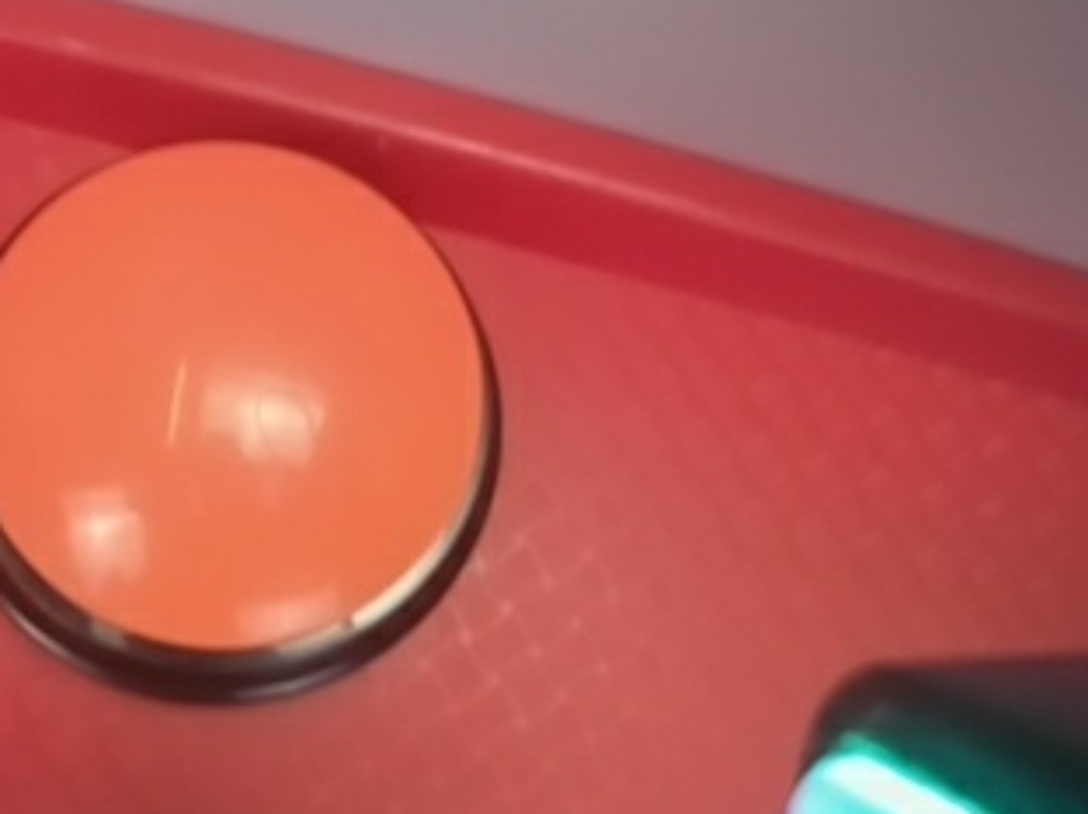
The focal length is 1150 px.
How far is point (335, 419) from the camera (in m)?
0.157
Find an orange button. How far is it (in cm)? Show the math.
Location: (224, 415)
Endpoints: (115, 168), (318, 675)
Size in the image = √((318 - 115)² + (675 - 168)²) = 546 px
Physical size ≈ 7.7 cm
Depth = focal length · physical size / size in the image = 1150 · 7.7 / 546 = 16.2 cm
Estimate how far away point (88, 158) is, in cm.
19.4
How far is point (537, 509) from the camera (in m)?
0.193
